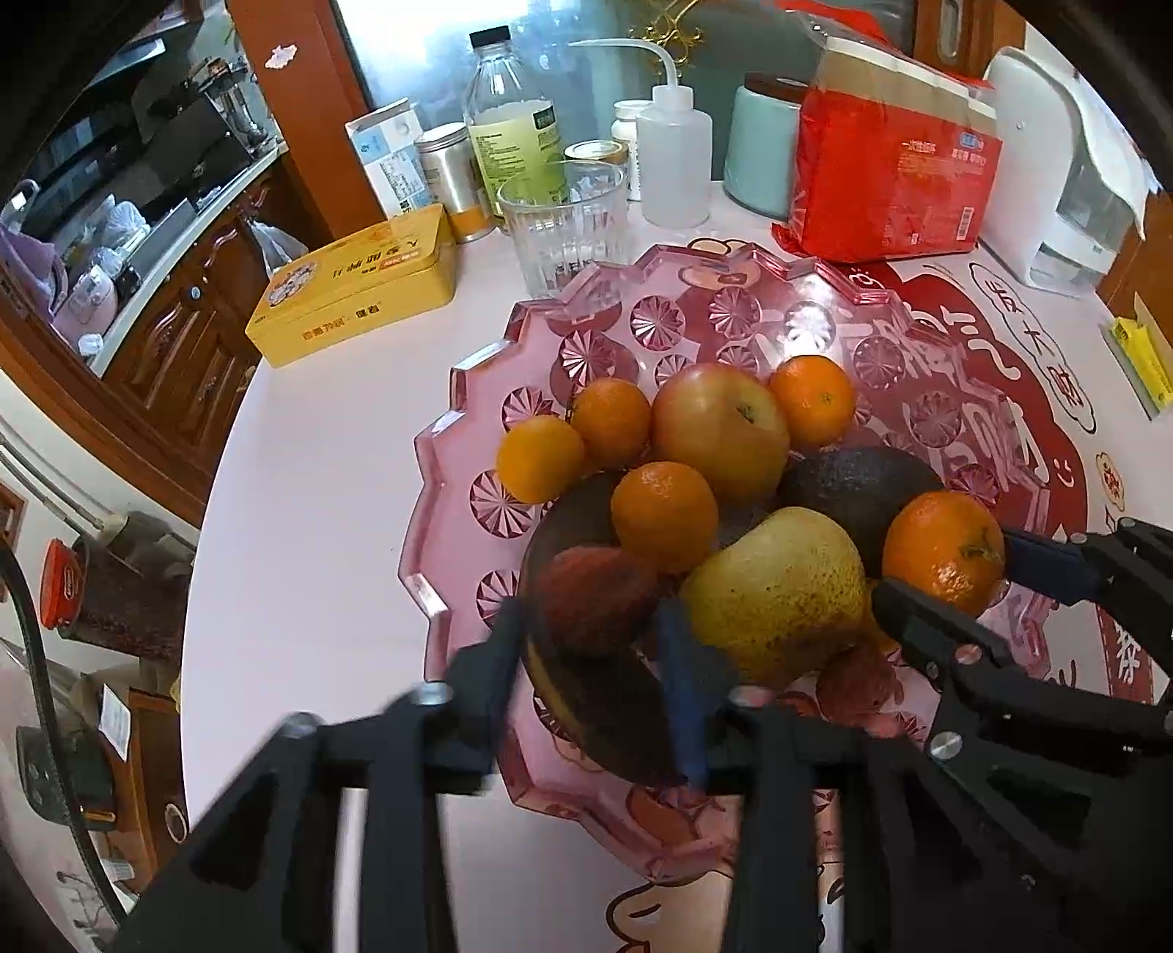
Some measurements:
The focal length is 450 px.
- Width of the tangerine at 661,507 please.
Options: 21 millimeters | 38 millimeters | 68 millimeters
- 38 millimeters
- the small shrivelled brown fruit at 596,597 how wide
Options: 32 millimeters | 21 millimeters | 14 millimeters | 47 millimeters
- 32 millimeters
- Find the distance between the small shrivelled brown fruit at 596,597 and the camera.
Options: 60 millimeters | 198 millimeters | 109 millimeters
- 109 millimeters
- What is the Euclidean distance between the small shrivelled brown fruit at 596,597 and the apple at 718,421?
Options: 50 millimeters | 94 millimeters
- 94 millimeters
